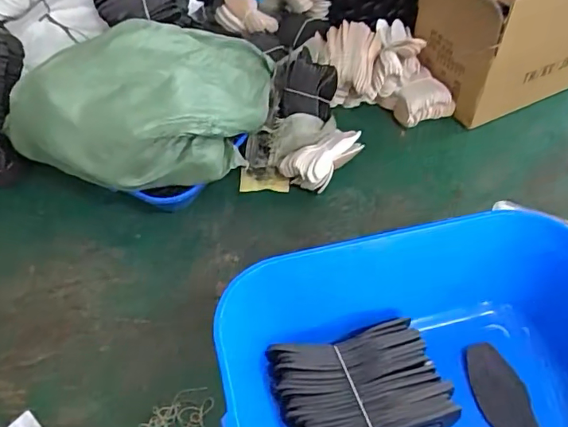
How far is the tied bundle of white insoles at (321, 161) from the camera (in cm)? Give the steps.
Opposite edges: (359, 130), (303, 189)
True size: about 27.3 cm
Size in the image = sqrt((359 - 303)^2 + (189 - 130)^2) = 81 px
Focal length: about 520 px
Distance = focal length * true size / size in the image = 520 * 27.3 / 81 = 175.3 cm
